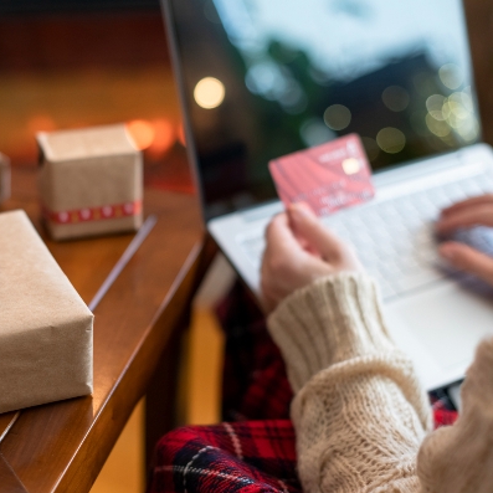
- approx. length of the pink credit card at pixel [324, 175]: 8.5 cm
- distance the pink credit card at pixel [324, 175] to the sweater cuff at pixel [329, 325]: 17.8 cm
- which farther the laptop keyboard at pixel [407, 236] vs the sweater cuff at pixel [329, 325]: The laptop keyboard
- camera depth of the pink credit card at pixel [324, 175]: 104.8 cm
